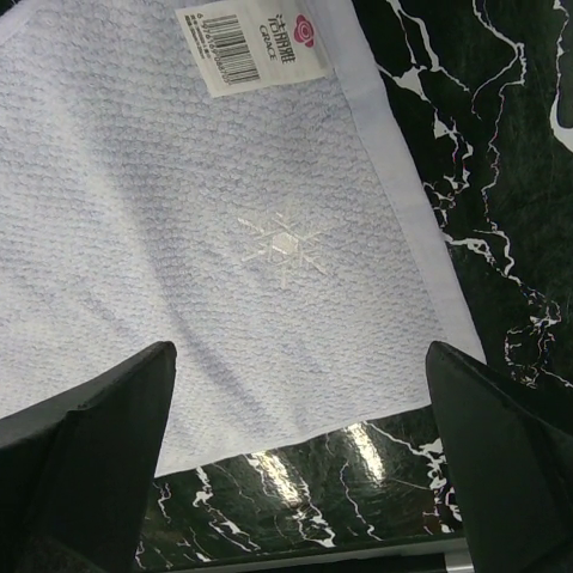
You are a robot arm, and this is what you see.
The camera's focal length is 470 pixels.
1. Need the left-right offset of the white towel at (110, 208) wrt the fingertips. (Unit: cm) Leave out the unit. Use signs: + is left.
8
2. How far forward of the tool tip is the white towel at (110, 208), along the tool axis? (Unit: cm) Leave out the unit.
8
